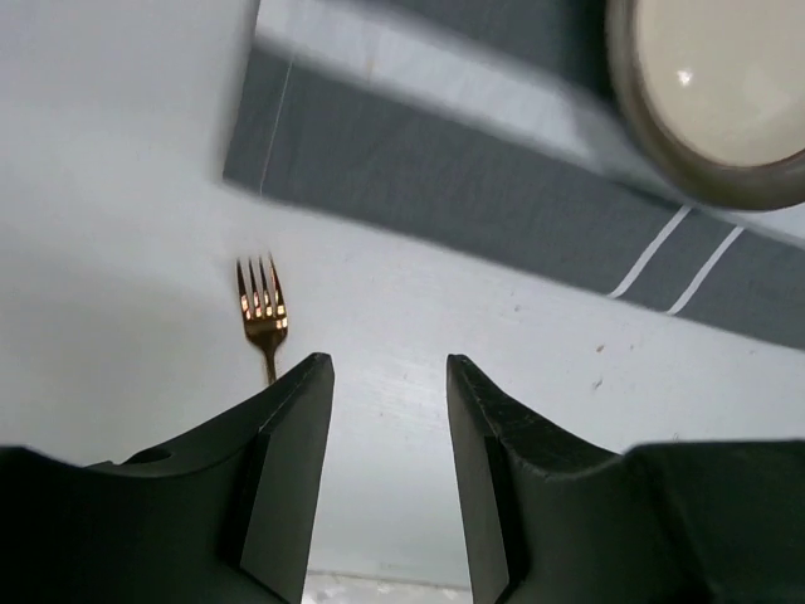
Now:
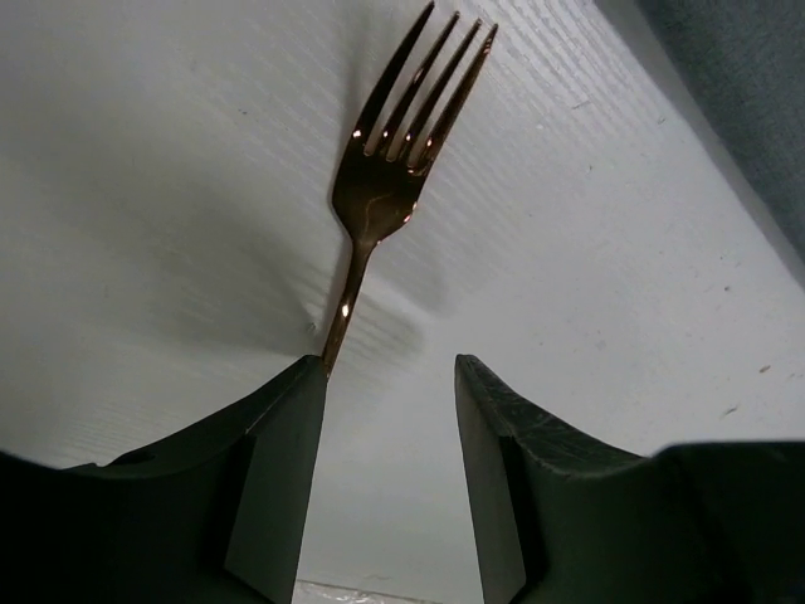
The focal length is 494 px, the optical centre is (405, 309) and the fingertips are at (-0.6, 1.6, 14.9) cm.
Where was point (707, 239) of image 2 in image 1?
[477, 287]
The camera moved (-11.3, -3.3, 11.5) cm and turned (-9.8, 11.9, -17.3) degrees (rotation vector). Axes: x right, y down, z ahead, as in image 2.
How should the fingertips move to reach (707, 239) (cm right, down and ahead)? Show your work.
Match in image 1: (477, 287)
Lens distortion: small
Without the rotation = (477, 287) rotated by (9.8, -11.9, 17.3) degrees = (392, 210)
Parallax in x = 392 − 707 = -315 px
Pixels from centre = 392 − 405 = -13 px
Depth = (focal length × move right − pixels from centre × move ahead) / parallax = (494 × (-11.3) − (-13) × 11.5) / (-315) = (-5582.2 − (-149.5)) / (-315) = -5432.7 / (-315) = 17.2 cm
Right of the camera = (x − centre x) × depth / focal length = (707 − 405) × 17.2 / 494 = 10.5 cm
Down from the camera = (y − centre y) × depth / focal length = (239 − 309) × 17.2 / 494 = -2.4 cm
Offset = (right, down, depth) − fingertips = (10.5, -2.4, 17.2) − (-0.6, 1.6, 14.9) = (11.1, -4.0, 2.3) cm
If I closed now, would that point be between the fingertips? no
